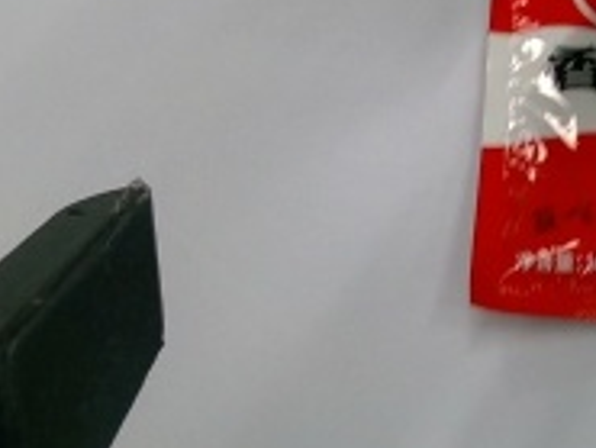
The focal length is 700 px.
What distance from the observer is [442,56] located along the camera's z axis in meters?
0.281

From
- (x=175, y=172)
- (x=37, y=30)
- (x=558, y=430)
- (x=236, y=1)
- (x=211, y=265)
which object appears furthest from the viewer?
(x=37, y=30)

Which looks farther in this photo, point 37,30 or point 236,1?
point 37,30

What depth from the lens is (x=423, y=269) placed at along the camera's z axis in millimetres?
240

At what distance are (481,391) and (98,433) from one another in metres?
0.157

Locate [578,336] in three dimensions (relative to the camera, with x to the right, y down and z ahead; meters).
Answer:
(0.089, 0.036, 0.216)

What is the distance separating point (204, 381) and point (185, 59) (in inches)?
5.78

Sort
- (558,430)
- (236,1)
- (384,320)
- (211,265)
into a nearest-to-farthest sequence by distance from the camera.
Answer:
(558,430)
(384,320)
(211,265)
(236,1)

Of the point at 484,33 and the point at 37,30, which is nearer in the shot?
the point at 484,33

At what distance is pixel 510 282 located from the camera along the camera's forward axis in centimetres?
21.6

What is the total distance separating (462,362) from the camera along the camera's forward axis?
0.222 metres

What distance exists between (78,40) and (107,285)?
0.281 meters

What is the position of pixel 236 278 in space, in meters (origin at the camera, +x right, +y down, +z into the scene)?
(-0.021, 0.019, 0.256)

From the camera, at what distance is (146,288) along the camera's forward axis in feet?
0.315

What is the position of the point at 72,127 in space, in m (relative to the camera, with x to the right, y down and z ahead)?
(-0.096, -0.042, 0.310)

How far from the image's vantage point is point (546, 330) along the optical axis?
0.219m

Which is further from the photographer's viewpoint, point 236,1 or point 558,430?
point 236,1

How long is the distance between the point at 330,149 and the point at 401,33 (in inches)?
2.50

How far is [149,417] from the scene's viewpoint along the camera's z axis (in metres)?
0.240

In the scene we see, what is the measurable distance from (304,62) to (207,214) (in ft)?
0.257

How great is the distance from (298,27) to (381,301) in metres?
0.136

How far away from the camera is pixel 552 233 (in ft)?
0.715

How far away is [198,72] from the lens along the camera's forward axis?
12.17 inches
